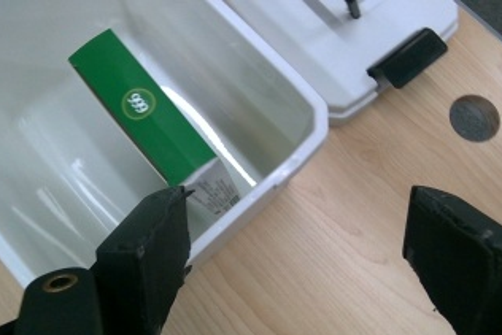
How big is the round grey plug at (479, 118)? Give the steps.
Physical size ≈ 4.8 cm
Opposite edges: (450, 118), (499, 118)
Apparent size = 499 − 450 = 49 px
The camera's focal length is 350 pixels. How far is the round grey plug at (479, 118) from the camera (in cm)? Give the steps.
Depth = focal length × physical size / apparent size = 350 × 4.8 / 49 = 34.3 cm
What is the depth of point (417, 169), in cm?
31.7
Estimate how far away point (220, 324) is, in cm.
28.5
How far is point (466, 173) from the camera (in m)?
0.317
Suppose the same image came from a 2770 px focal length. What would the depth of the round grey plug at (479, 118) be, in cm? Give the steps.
Depth = focal length × physical size / apparent size = 2770 × 4.8 / 49 = 271.3 cm
